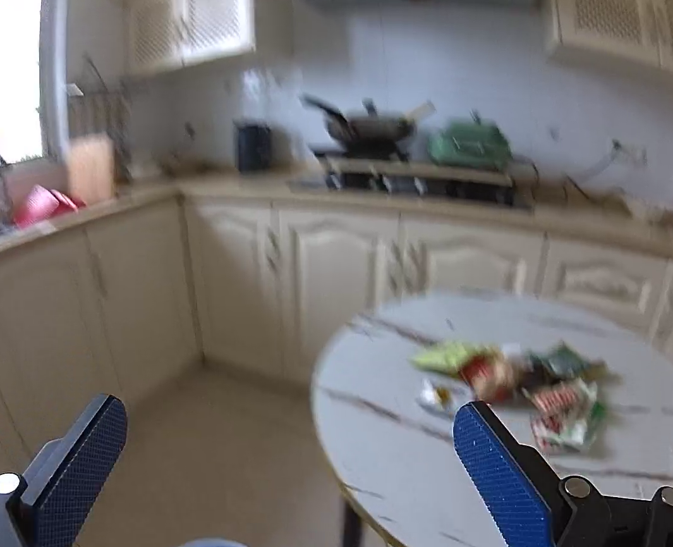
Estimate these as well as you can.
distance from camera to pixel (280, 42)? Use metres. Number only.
1.52
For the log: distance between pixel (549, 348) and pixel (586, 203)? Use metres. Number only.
1.11
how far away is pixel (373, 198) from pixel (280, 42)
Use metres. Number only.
0.95
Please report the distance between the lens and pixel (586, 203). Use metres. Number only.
1.32
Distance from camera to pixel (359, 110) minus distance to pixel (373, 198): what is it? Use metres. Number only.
0.48
